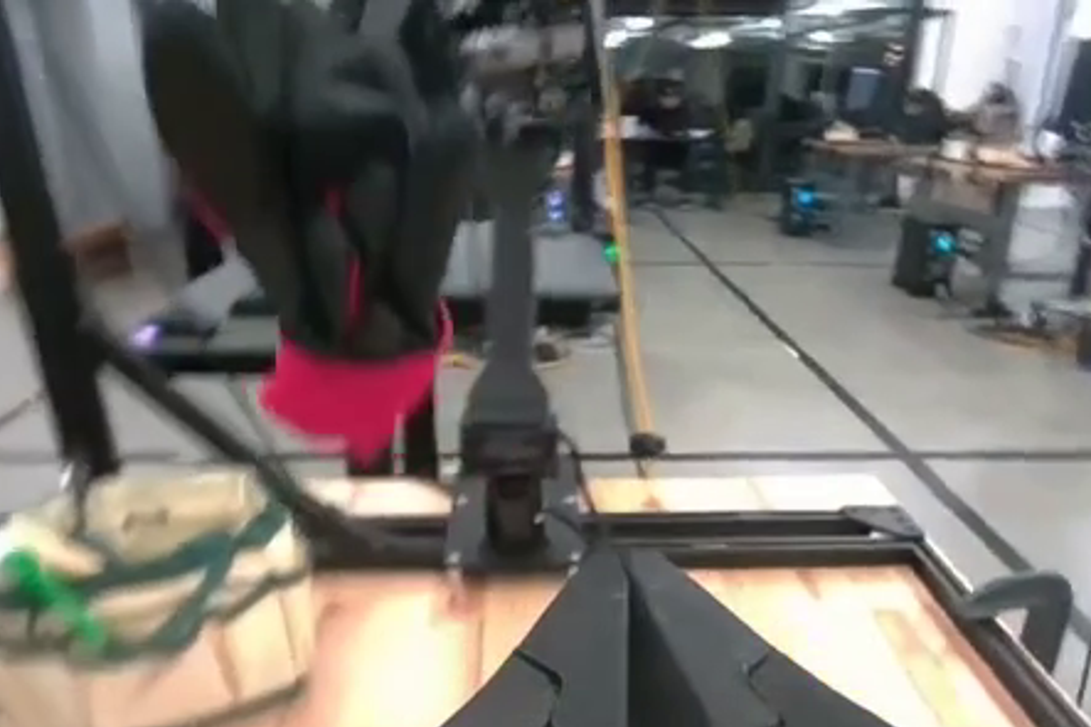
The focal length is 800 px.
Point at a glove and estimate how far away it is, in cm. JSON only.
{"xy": [314, 121], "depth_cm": 25.4}
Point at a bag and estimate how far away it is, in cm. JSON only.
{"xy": [134, 627], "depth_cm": 47.0}
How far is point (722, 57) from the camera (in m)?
5.941
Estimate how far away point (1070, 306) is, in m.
4.178
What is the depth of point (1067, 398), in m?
3.478
